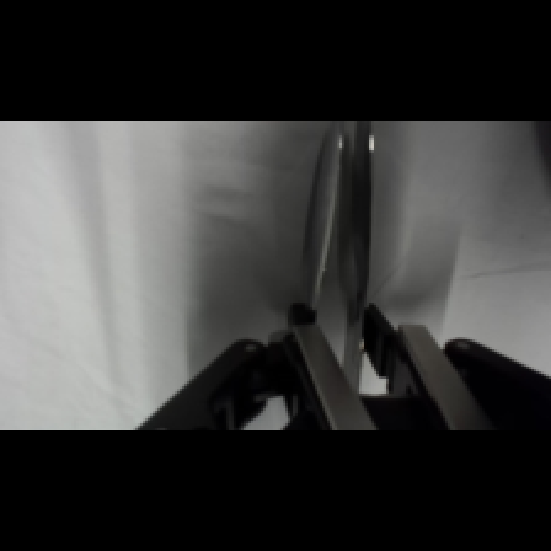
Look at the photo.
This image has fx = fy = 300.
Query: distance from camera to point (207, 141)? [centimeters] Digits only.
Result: 14.2
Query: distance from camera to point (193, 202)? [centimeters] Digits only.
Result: 14.9
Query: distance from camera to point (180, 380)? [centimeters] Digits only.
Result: 17.3
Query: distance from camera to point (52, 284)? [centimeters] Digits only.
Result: 15.9
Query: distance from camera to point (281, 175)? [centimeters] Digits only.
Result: 14.6
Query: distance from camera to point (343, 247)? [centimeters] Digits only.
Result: 14.9
